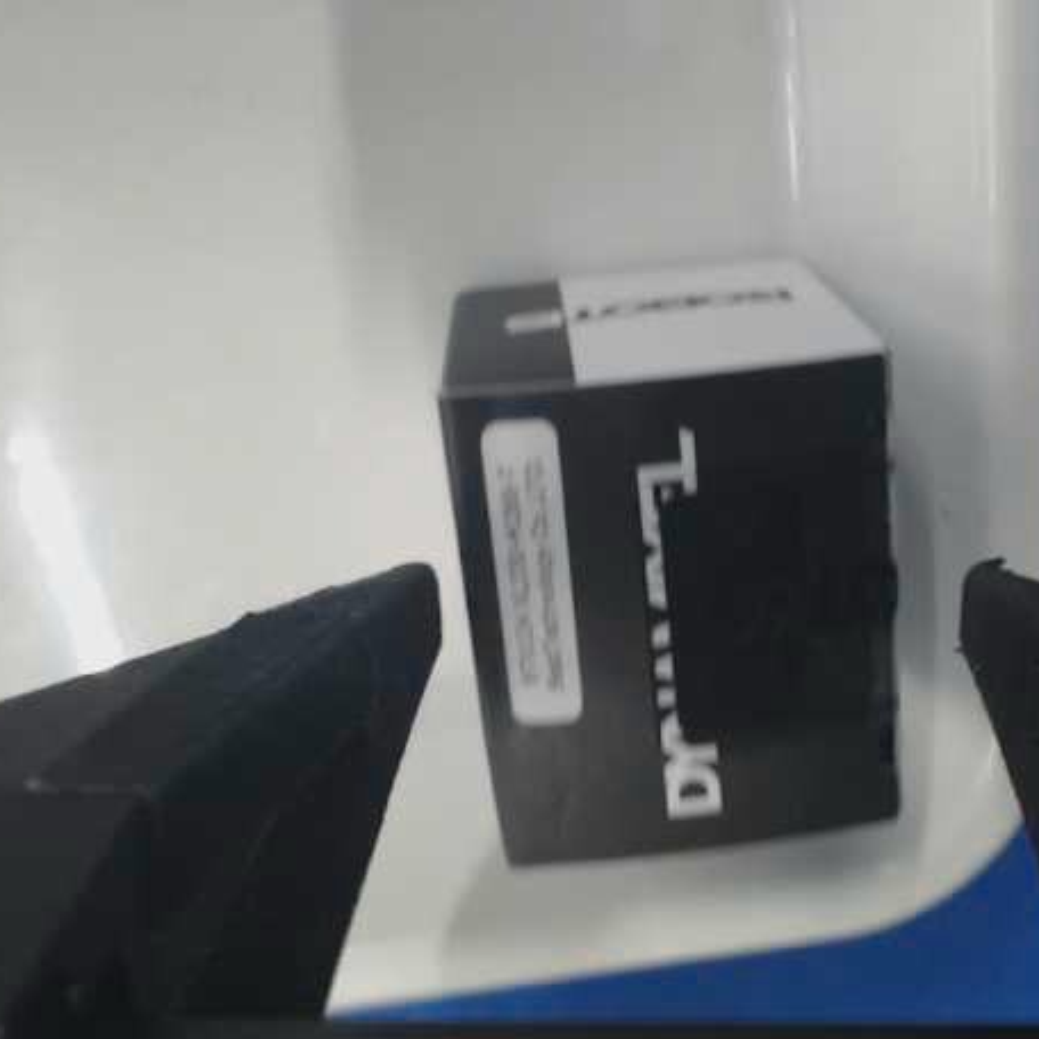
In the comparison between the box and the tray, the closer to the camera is the box.
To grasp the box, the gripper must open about 4.3 cm.
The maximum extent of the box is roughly 6.9 cm.
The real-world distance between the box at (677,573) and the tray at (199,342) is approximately 8.8 cm.
